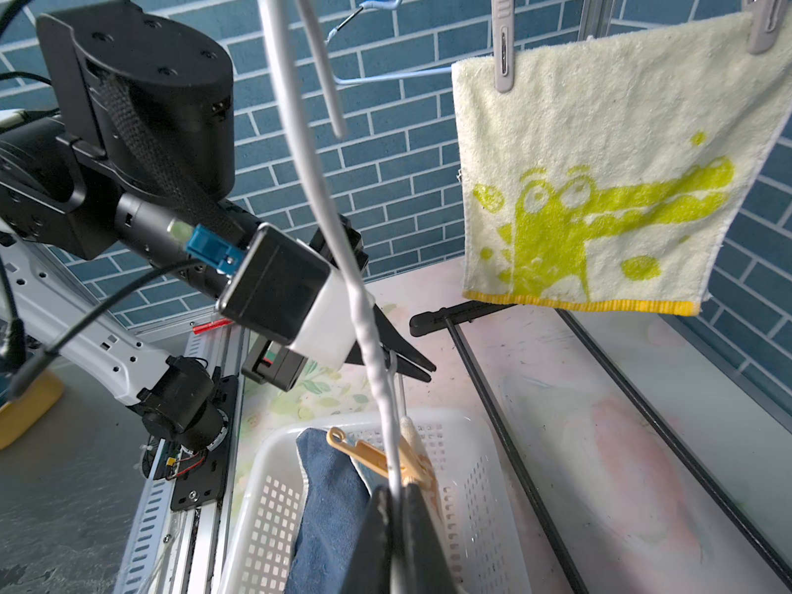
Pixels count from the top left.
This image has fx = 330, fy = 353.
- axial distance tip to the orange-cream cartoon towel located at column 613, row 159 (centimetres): 24.8
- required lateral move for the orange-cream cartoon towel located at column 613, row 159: right
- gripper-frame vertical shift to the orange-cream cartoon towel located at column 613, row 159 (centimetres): 6.6 up
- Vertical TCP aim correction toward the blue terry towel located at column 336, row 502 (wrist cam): down
